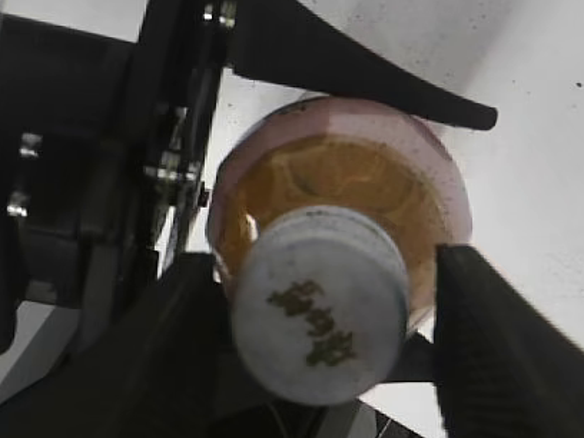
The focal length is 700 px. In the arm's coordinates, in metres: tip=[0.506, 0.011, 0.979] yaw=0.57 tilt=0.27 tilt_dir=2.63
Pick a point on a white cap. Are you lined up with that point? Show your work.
White cap: at (321, 289)
Where the gripper would land: (325, 304)
Gap right in the picture ≈ 0.001 m
Gap up in the picture ≈ 0.009 m
Picture right, in the arm's axes = (cos(yaw), sin(yaw)) = (cos(0.57), sin(0.57)) = (0.842, 0.540)
Picture up, in the arm's axes = (-sin(yaw), cos(yaw)) = (-0.540, 0.842)
Move = gap right * picture right + gap up * picture up = 0.001 * (0.842, 0.540) + 0.009 * (-0.540, 0.842) = (-0.004, 0.008) m
Target = tip + move = (0.506, 0.011) + (-0.004, 0.008) = (0.502, 0.019) m
Distance to move = sqrt((-0.004)^2 + 0.008^2) = 0.009 m
Lined up (within 0.02 m)? 0.009 < 0.02, so yes
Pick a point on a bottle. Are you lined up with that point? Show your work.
Bottle: at (289, 193)
Where the gripper would land: (325, 304)
Gap right in the picture ≈ -0.010 m
Gap up in the picture ≈ 0.015 m
Picture right, in the arm's axes = (cos(yaw), sin(yaw)) = (cos(0.57), sin(0.57)) = (0.842, 0.540)
Picture up, in the arm's axes = (-sin(yaw), cos(yaw)) = (-0.540, 0.842)
Move = gap right * picture right + gap up * picture up = -0.010 * (0.842, 0.540) + 0.015 * (-0.540, 0.842) = (-0.017, 0.007) m
Target = tip + move = (0.506, 0.011) + (-0.017, 0.007) = (0.489, 0.018) m
Distance to move = sqrt((-0.017)^2 + 0.007^2) = 0.018 m
Lined up (within 0.02 m)? 0.018 < 0.02, so yes
